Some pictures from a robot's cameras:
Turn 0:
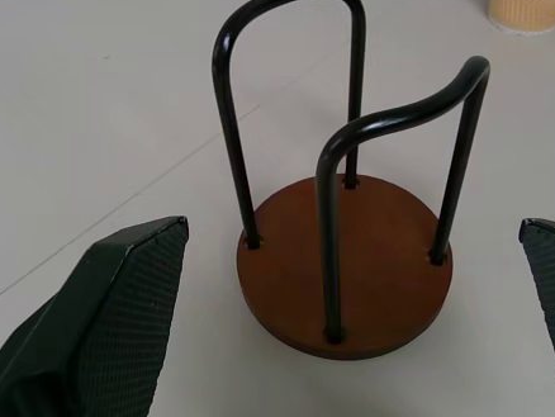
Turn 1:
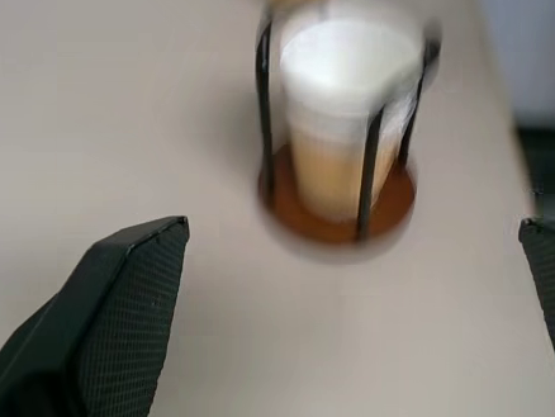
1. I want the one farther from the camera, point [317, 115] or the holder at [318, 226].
The more distant is the holder at [318, 226].
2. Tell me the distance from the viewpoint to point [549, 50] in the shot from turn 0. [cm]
The depth is 33.4 centimetres.
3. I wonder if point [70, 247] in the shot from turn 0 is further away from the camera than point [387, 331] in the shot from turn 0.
Yes
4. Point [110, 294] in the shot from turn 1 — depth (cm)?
6.9 centimetres.
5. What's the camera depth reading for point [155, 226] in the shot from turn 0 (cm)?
Estimated at 9.5 centimetres.
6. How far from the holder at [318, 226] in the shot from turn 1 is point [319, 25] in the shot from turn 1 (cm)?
About 12.1 centimetres.
